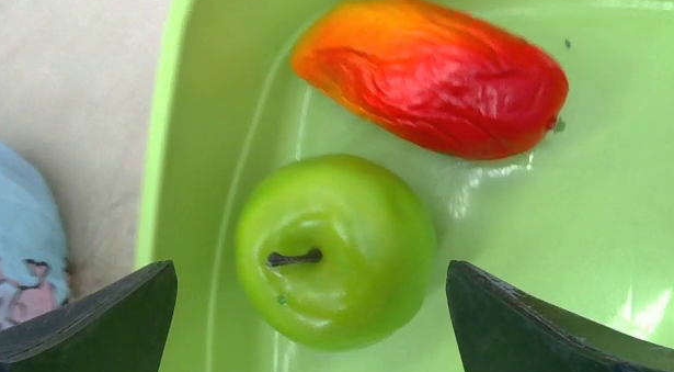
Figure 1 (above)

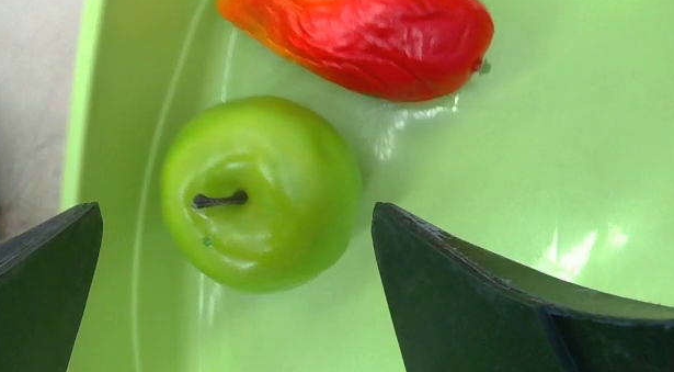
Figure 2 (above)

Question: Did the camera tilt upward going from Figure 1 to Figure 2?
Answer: no

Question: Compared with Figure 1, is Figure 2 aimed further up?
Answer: no

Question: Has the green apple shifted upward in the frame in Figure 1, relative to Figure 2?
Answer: no

